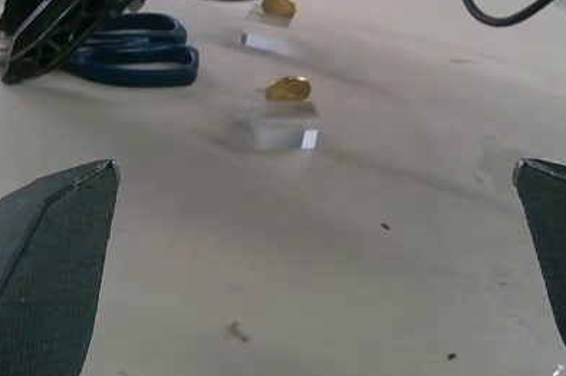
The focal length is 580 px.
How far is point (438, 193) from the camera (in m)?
0.266
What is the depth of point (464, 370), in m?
0.184
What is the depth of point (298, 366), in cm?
17.7
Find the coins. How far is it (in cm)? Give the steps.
Position in the image: (288, 88)
Endpoints: (266, 88), (311, 88)
Span in the image = 311 - 266 = 45 px
Real span ≈ 2.2 cm
Distance from the camera = focal length · real span / span in the image = 580 · 2.2 / 45 = 28.4 cm
